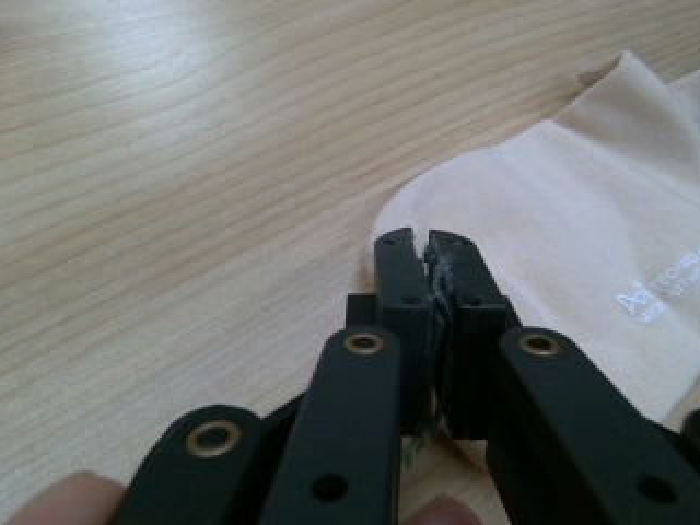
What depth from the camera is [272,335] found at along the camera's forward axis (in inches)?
4.35

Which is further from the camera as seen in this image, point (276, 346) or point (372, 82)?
point (372, 82)

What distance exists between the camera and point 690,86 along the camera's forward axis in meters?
0.166

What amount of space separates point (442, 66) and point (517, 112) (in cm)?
3.1

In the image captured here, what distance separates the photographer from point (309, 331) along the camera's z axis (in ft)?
0.367

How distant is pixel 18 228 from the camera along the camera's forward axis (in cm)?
11.7

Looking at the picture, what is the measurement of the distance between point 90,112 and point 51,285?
0.055 metres

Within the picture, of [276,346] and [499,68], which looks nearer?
[276,346]

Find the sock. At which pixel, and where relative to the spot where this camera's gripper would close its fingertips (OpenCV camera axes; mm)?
[587, 219], offset (49, -19, 13)

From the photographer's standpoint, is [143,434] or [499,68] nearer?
[143,434]

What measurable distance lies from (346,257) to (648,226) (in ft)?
0.279

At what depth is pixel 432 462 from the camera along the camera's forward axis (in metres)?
0.098

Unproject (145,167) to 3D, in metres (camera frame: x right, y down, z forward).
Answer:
(-0.055, -0.026, 0.130)

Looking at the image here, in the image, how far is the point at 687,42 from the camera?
0.196 metres

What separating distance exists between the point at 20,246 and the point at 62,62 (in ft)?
0.213

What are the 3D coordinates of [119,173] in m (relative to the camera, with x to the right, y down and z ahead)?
(-0.061, -0.023, 0.128)

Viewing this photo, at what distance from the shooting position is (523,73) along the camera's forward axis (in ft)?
0.561

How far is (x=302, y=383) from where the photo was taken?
0.347 ft
